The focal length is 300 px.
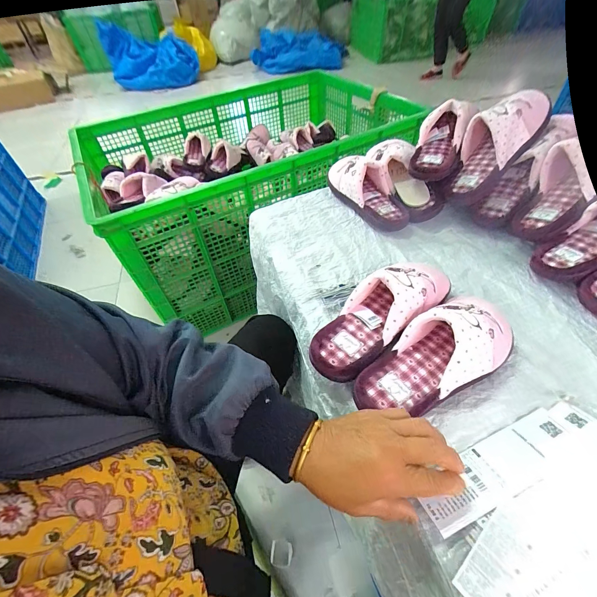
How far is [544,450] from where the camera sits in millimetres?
320

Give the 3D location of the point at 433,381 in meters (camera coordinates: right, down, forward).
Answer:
(0.157, 0.097, 0.357)

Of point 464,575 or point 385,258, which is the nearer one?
point 464,575

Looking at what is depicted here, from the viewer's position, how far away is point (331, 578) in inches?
25.84

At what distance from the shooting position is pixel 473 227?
0.561 meters

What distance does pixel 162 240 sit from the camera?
73.9 cm

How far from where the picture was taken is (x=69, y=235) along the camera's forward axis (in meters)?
1.409

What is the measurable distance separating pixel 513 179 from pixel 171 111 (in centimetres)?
104.0

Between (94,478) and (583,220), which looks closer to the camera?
(94,478)

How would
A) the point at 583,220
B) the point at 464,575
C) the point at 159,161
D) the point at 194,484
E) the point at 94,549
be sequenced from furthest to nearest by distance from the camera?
the point at 159,161
the point at 583,220
the point at 194,484
the point at 464,575
the point at 94,549

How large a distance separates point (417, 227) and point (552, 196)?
0.683ft

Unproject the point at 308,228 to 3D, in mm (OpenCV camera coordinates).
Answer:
(19, -139, 590)

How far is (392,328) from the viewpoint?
0.384 m

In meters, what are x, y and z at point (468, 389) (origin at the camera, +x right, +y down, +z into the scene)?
(0.206, 0.110, 0.371)

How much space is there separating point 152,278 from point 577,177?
0.902 meters

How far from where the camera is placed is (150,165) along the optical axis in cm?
96.9

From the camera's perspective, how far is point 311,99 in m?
1.360

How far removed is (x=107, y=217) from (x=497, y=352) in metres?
0.727

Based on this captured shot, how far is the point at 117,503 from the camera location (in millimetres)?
190

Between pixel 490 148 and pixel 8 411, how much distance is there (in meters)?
0.723

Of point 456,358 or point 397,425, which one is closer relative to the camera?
point 397,425

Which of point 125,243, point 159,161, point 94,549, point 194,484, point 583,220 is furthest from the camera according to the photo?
point 159,161
